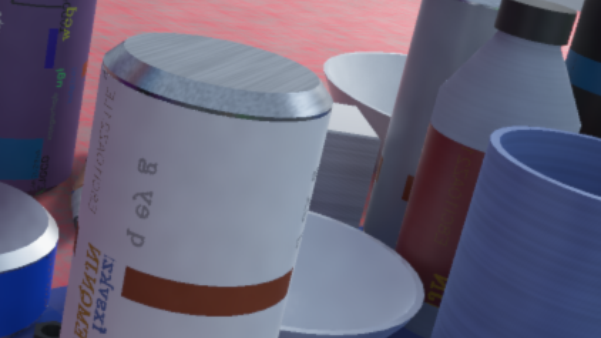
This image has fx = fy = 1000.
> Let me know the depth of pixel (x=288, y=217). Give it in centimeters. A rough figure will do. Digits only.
22
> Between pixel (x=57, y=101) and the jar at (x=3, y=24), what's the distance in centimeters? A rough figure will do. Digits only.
4
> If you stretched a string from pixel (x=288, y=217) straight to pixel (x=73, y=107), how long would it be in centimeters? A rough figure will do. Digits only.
27
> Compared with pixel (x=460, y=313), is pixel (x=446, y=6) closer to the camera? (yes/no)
No
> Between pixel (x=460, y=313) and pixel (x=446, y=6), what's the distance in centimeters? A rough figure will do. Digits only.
18
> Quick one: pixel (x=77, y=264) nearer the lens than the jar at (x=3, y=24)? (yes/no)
Yes
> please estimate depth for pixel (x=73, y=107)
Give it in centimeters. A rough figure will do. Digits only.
47
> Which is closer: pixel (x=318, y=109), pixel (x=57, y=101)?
pixel (x=318, y=109)
